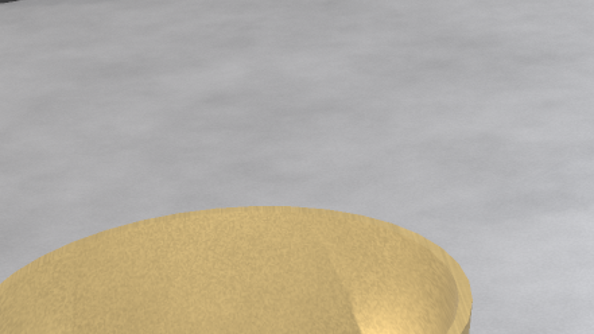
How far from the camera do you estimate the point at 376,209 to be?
494mm

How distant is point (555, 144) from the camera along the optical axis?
53.7 cm

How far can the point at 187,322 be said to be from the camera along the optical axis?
38.5cm

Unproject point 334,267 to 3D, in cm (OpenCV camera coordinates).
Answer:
(1.0, 2.5, 38.0)

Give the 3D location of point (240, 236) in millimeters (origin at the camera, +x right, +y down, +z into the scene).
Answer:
(-14, 18, 386)

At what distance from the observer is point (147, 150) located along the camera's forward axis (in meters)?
0.562

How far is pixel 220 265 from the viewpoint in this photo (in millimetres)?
387

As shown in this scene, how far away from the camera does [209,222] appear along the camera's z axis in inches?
15.17

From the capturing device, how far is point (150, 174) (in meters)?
0.539

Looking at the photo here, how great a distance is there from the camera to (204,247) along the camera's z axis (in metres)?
0.387

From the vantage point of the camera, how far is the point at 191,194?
0.518 metres
